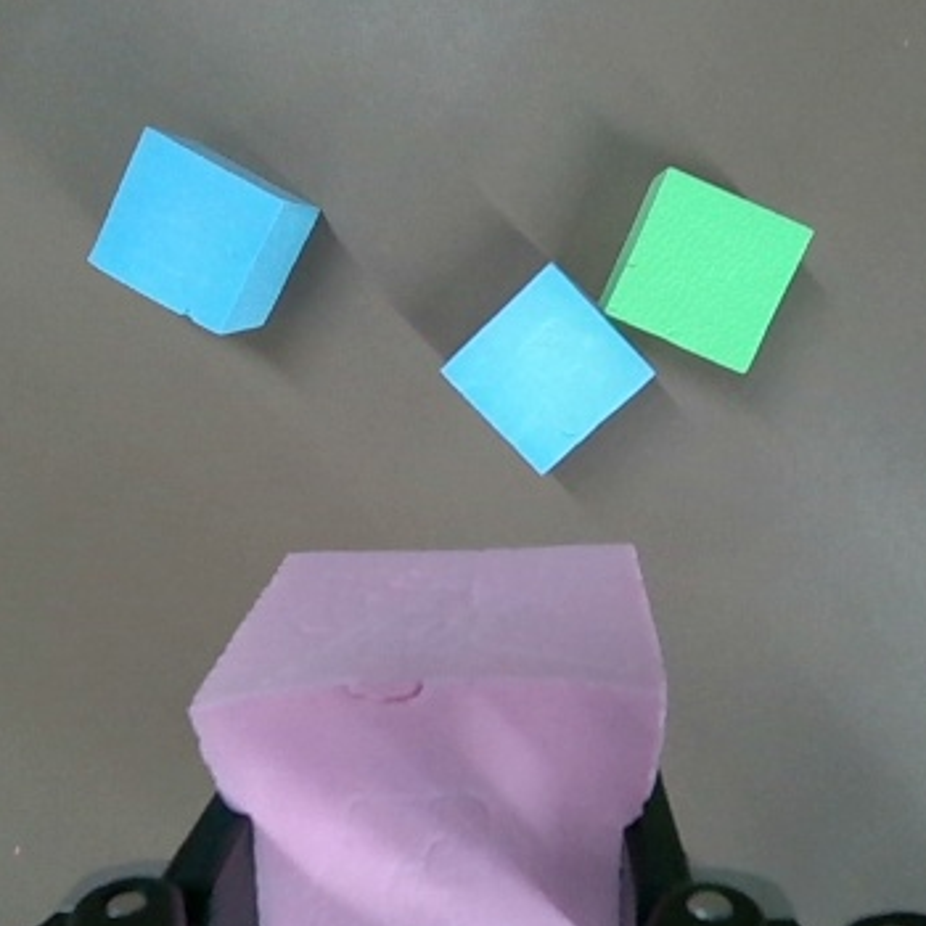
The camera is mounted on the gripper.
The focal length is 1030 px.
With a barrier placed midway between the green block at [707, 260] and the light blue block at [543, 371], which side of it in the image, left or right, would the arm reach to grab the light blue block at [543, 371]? left
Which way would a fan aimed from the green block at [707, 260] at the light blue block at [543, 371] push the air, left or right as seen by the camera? left
